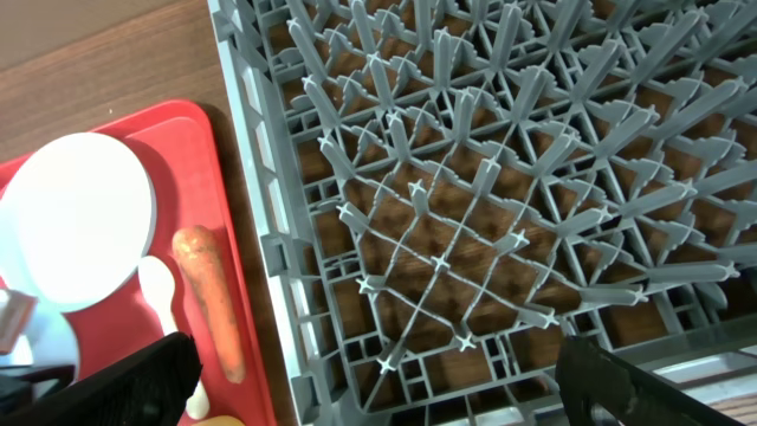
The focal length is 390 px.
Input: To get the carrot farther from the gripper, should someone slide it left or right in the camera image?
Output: left
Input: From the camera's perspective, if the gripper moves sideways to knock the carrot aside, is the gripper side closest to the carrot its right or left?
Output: left
